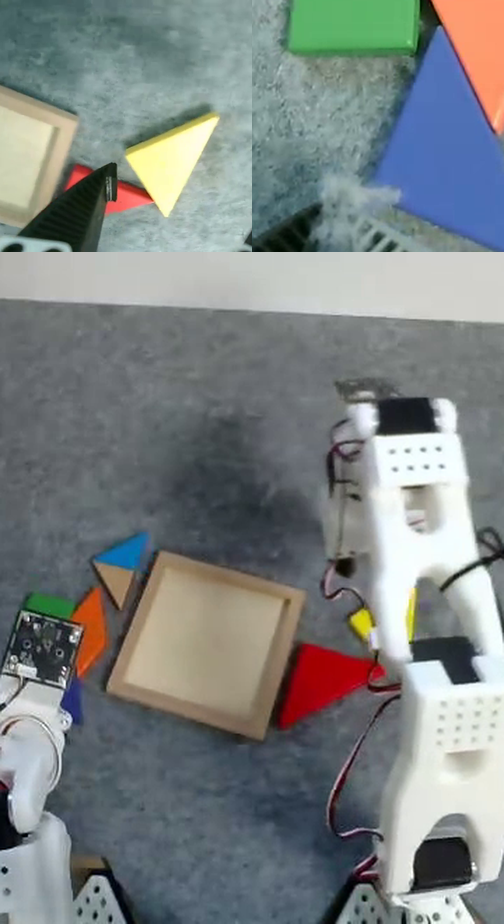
The camera sees the dark blue triangle at column 454, row 168 at a depth of fourteen centimetres.
In camera coordinates, the spot at pixel column 495, row 195 has a depth of fourteen centimetres.
Relative to the camera, the spot at pixel column 457, row 132 sits at a depth of fourteen centimetres.
The depth of the spot at pixel column 501, row 179 is fourteen centimetres.
From the lens, the spot at pixel column 271, row 44 is about seventeen centimetres away.
By my estimate, the spot at pixel column 288, row 158 is sixteen centimetres from the camera.
